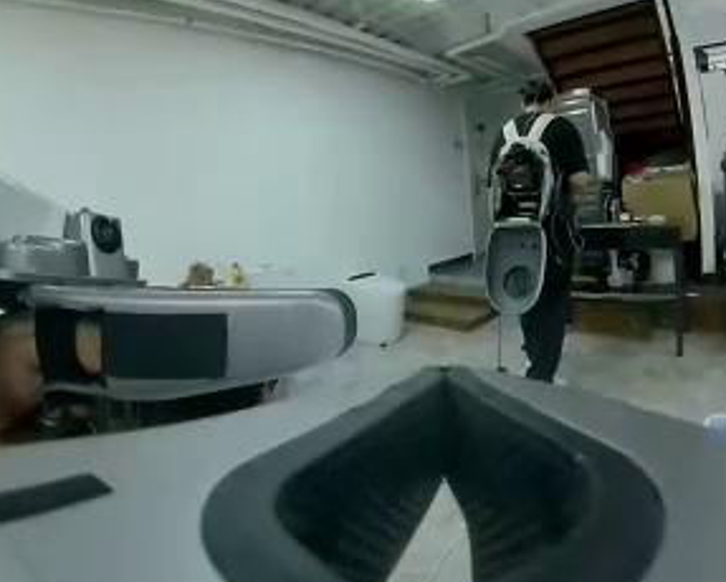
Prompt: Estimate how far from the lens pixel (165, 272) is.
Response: About 2.407 m.

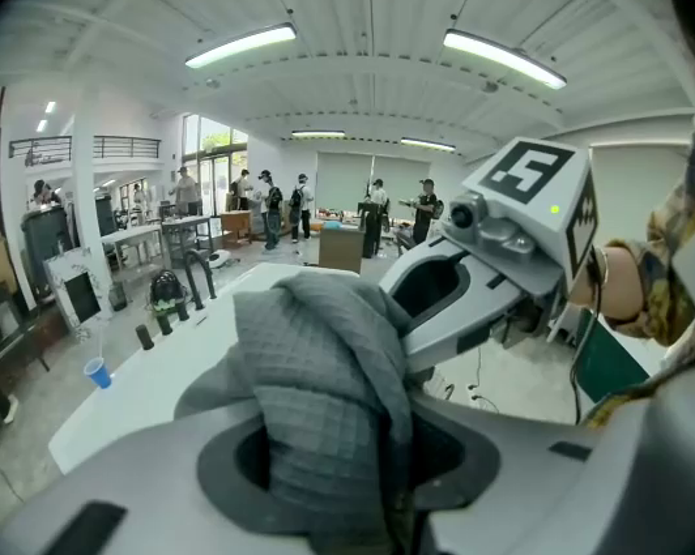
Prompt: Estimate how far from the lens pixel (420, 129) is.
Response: About 3.552 m.

